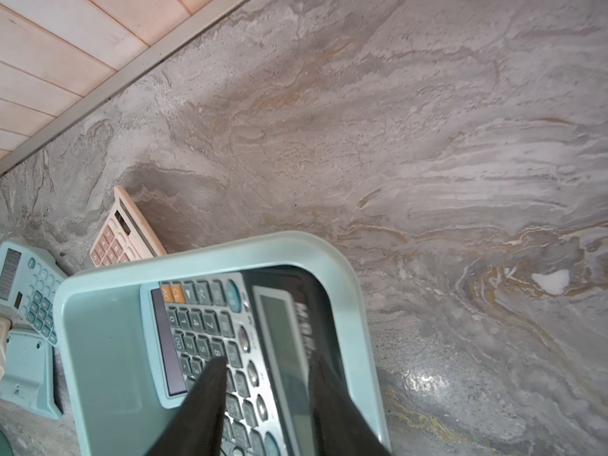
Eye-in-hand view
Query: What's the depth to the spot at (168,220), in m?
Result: 0.307
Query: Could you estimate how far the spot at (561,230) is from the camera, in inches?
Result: 8.8
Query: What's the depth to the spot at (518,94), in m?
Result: 0.219
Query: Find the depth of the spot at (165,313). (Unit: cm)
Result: 21.5
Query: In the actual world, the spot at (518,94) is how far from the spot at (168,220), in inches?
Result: 14.1
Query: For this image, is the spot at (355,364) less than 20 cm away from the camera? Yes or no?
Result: Yes
